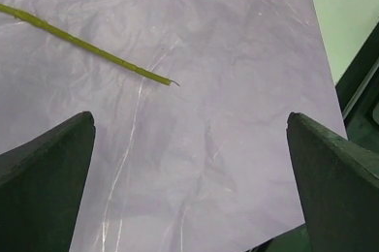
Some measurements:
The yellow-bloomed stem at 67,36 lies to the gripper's left.
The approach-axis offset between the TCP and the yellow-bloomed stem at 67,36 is 0.146 metres.
